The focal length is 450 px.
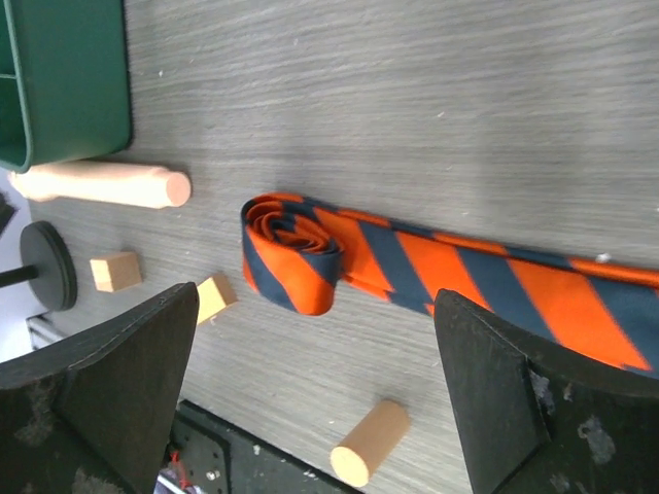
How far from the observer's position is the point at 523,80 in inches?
7.51

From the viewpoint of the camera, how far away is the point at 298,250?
0.232 m

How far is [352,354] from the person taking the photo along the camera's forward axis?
0.284 m

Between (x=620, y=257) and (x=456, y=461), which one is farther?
(x=456, y=461)

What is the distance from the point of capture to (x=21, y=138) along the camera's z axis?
388 millimetres

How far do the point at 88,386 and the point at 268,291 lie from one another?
167 mm

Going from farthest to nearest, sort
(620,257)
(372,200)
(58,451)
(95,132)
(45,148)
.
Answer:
(95,132)
(45,148)
(372,200)
(620,257)
(58,451)

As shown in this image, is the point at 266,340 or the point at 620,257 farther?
the point at 266,340

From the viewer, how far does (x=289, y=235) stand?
25.6 centimetres

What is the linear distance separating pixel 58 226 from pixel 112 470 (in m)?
0.481

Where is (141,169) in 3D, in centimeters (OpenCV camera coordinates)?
(-14.3, -5.9, 33.4)

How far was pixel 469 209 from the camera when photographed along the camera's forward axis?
218mm

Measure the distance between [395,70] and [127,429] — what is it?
19.6 cm

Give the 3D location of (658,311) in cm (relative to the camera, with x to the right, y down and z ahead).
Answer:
(12.8, 2.5, 17.3)

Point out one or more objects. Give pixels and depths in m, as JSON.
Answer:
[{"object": "small loose roll", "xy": [289, 250], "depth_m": 0.232}]

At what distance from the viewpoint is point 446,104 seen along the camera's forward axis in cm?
21.2

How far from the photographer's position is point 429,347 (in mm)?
250

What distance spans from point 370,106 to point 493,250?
0.097 metres
